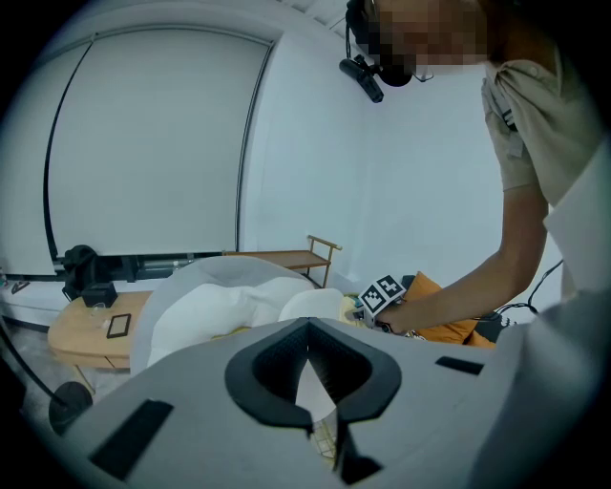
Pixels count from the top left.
Is the cushion at pixel (x=240, y=307) nearer than 9 in to the camera or not? Yes or no?

No.

Distance of the point at (x=326, y=123) from camera < 20 in? Yes or no?

No.

how far is the cushion at pixel (x=240, y=307) from the point at (x=251, y=144) in real life
In inches, please. Number only.

37.8

Does the point at (x=405, y=306) or the point at (x=239, y=278) sit farther from the camera?

point at (x=239, y=278)

Determine whether the point at (x=251, y=144) is positioned at a distance of less than 70 in from the camera. Yes or no?

Yes.

What is the direct line distance between the point at (x=326, y=123) and the point at (x=239, y=278)? In inches, please. Number only.

52.9

